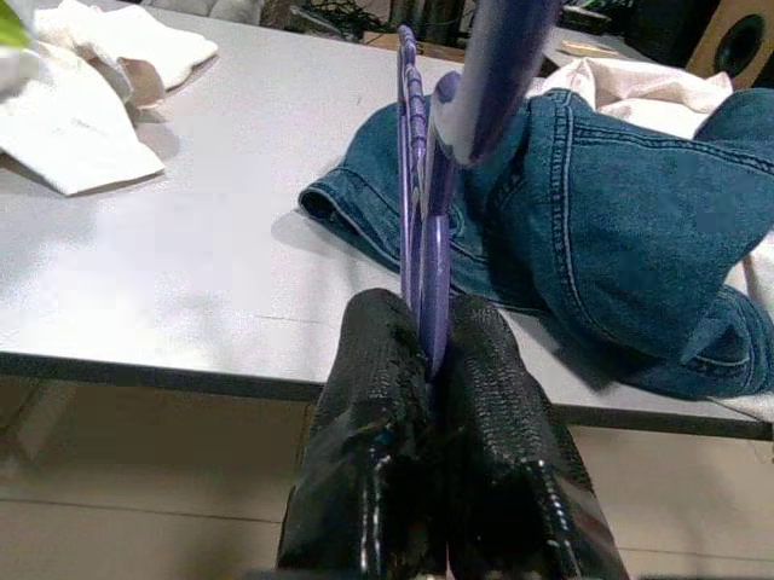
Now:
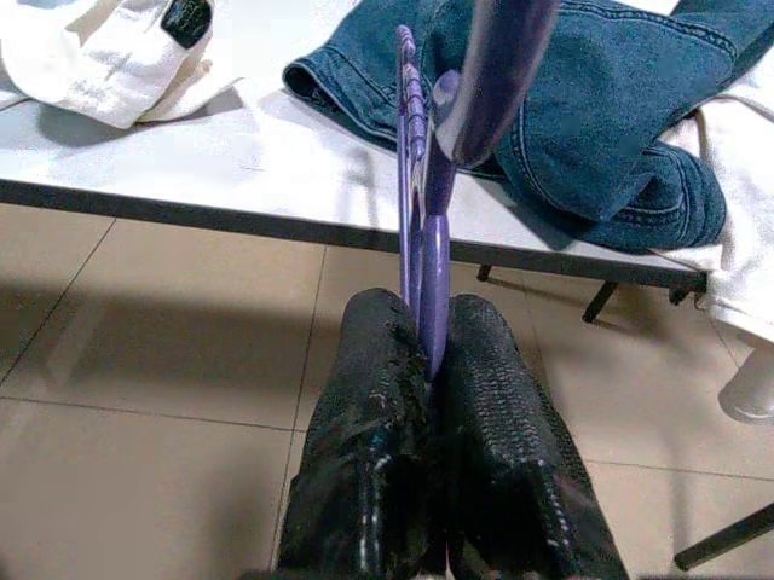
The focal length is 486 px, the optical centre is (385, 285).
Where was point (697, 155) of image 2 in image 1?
[748, 295]
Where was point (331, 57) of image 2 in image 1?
[351, 181]
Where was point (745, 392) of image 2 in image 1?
out of view
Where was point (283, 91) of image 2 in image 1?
[298, 211]
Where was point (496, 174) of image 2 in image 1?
[538, 309]
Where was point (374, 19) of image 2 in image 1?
[389, 134]
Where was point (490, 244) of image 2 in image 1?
hidden
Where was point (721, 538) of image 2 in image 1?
out of view
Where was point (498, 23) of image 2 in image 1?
on the gripper
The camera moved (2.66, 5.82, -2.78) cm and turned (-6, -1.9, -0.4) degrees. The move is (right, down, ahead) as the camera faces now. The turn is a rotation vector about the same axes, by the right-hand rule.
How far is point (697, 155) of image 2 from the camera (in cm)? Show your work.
In image 1: (748, 295)
Lens distortion: small
With the camera's turn undone = (748, 295) rotated by (6, 1.9, 0.4) degrees = (775, 246)
Parallax in y = 246 − 155 = 91 px
Pixels from centre = 246 − 285 = -39 px
Depth = (focal length × move down − pixels from centre × move ahead) ÷ parallax = (486 × 5.82 − (-39) × (-2.78)) ÷ 91 = (2828.52 − 108.42) ÷ 91 = 2720.1 ÷ 91 = 29.9 cm
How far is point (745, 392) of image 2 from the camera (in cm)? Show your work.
In image 1: out of view, so can't triangulate
Estimated depth ≈ 32.4 cm
